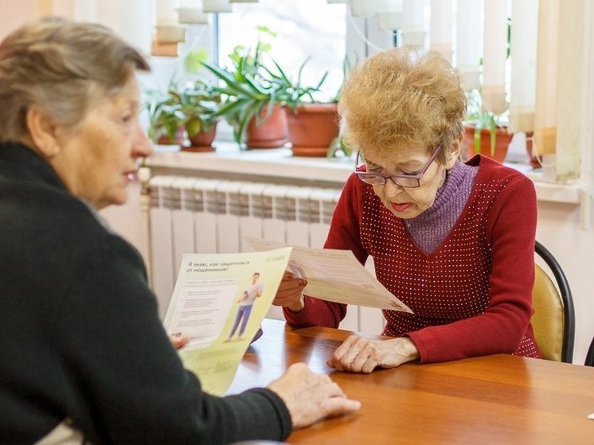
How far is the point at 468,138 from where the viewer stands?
2.68 m

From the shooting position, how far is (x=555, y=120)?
2412 mm

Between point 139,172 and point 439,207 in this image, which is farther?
point 139,172

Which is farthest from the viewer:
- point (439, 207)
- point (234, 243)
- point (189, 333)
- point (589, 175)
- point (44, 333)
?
point (234, 243)

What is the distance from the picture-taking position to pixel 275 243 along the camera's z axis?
168 centimetres

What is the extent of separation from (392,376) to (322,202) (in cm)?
140

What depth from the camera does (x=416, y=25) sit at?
2.68 metres

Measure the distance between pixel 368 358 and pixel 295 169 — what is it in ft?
4.89

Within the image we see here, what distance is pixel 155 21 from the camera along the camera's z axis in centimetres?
322

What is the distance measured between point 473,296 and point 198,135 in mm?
1658

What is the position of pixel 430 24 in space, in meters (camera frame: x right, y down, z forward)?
(0.38, -0.57, 2.61)

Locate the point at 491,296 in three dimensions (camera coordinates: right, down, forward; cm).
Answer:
(38, 14, 176)

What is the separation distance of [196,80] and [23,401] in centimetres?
258

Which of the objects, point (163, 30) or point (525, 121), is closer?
point (525, 121)

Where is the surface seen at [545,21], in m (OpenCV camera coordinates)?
(0.64, -0.52, 2.36)

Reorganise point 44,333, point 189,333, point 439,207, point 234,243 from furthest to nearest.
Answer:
point 234,243, point 439,207, point 189,333, point 44,333

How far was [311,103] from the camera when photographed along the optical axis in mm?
3084

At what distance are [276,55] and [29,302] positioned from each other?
2.42m

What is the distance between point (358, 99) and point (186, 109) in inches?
62.1

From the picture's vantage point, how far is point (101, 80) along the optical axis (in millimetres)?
1128

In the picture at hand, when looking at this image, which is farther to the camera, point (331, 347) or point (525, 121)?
point (525, 121)

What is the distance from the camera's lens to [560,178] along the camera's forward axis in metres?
2.43

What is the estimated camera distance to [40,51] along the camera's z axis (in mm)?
1092
